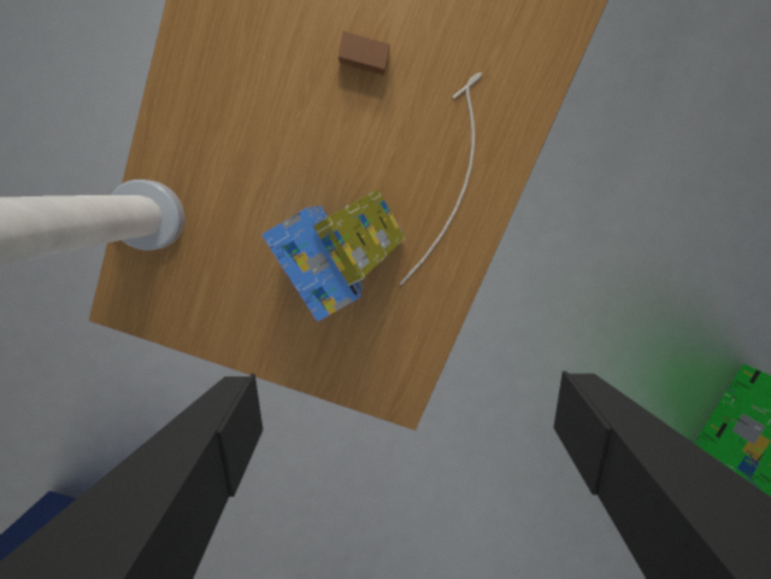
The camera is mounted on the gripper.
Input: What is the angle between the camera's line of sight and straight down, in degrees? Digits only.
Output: 13
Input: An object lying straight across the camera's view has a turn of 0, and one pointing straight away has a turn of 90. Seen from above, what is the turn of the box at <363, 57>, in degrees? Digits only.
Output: 14
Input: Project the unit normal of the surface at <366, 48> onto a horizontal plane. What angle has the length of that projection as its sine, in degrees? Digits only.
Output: 0
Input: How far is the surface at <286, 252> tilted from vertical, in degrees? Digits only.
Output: 90
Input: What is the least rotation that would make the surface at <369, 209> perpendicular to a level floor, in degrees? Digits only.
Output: 28
